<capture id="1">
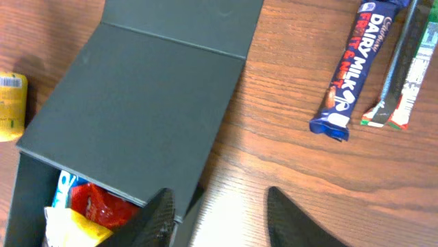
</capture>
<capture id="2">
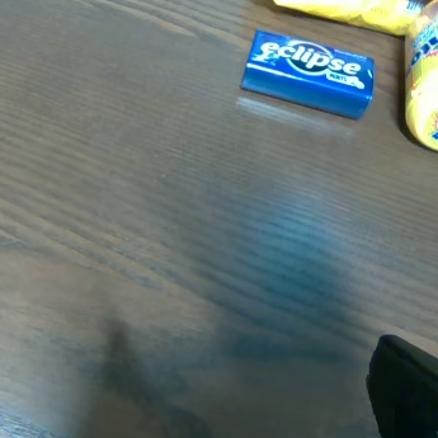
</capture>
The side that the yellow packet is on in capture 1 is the left.
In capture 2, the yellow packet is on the right.
